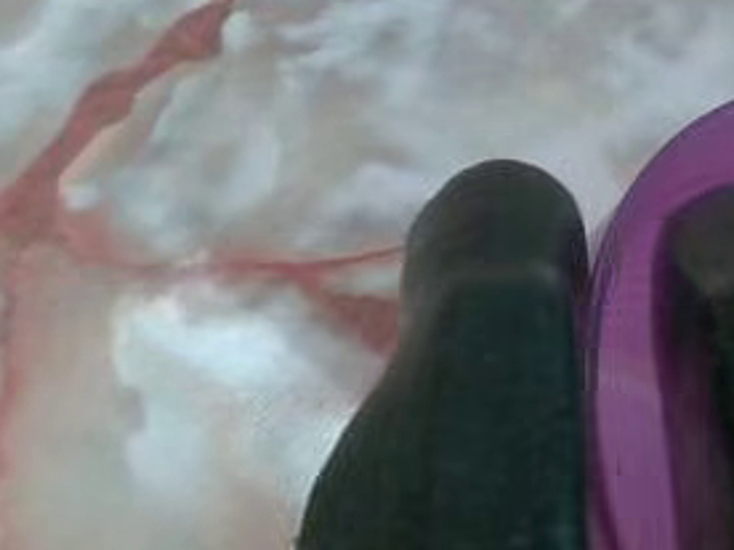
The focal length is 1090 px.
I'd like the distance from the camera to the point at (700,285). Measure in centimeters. 8.0
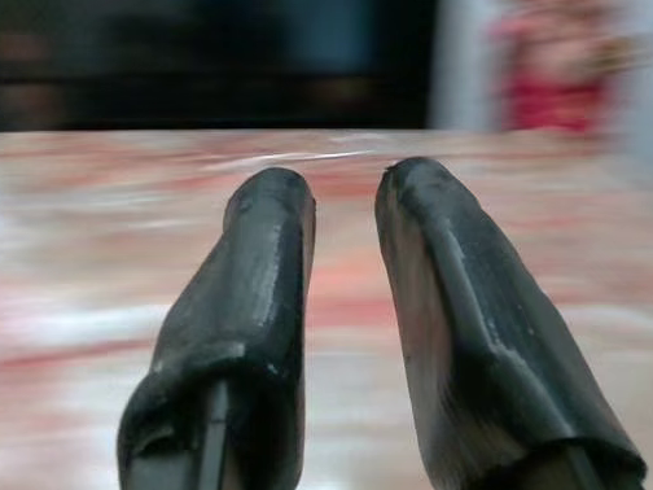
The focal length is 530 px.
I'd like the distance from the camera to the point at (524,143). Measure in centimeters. 85.8
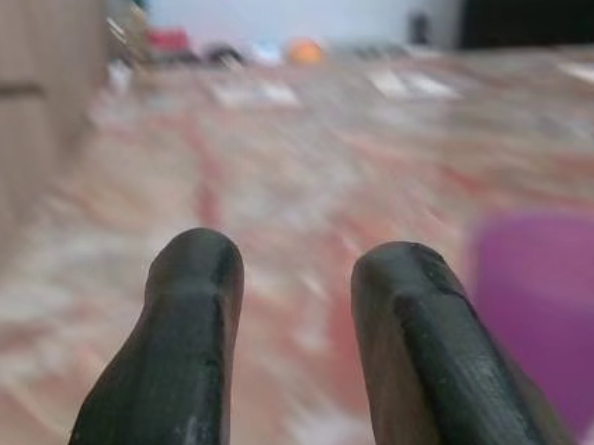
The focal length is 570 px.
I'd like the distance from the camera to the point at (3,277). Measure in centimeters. 35.6
